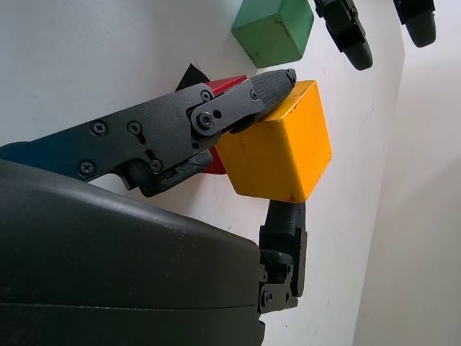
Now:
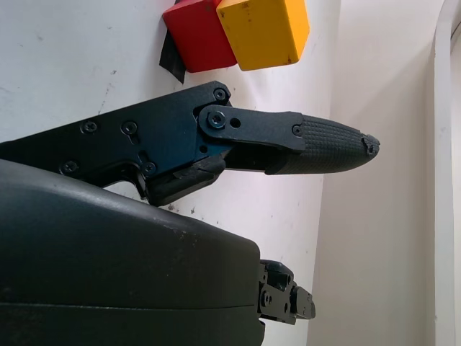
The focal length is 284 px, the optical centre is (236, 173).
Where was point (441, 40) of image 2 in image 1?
out of view
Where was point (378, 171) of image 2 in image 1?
[434, 274]
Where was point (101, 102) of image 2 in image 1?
hidden
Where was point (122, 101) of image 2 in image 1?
hidden
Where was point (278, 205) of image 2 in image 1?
[294, 314]
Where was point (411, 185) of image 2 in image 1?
out of view
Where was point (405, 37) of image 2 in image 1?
out of view
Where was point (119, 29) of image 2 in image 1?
hidden
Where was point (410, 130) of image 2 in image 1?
out of view
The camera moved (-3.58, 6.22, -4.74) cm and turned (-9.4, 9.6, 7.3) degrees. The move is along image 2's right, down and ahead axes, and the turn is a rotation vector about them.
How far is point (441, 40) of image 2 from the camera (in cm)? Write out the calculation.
Same point in image 1: out of view, so can't triangulate
Depth ≈ 65.7 cm
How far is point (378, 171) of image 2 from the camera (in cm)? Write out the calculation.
Same point in image 1: (434, 274)
Lens distortion: small
With the camera's turn undone = (434, 274) rotated by (9.4, -9.6, -7.3) degrees = (372, 198)
Shift in y = 198 − 171 = 27 px
Pixels from centre = 198 − 173 = 25 px
Depth = (focal length × move down − pixels from centre × move ahead) ÷ shift = (284 × 6.22 − 25 × (-4.74)) ÷ 27 = (1766.48 − (-118.5)) ÷ 27 = 1884.98 ÷ 27 = 69.8 cm
